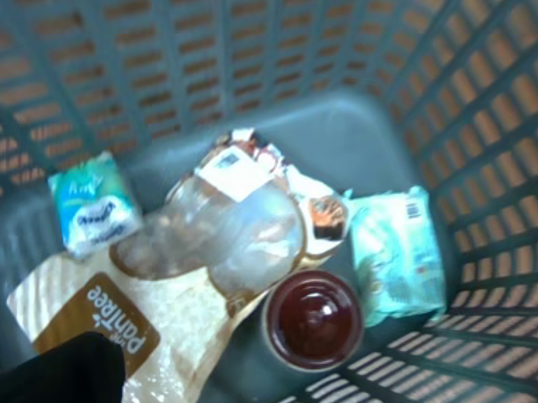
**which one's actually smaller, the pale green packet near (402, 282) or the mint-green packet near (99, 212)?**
mint-green packet

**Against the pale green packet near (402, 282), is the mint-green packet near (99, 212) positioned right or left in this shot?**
left

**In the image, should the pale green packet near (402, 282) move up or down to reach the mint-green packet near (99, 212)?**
up

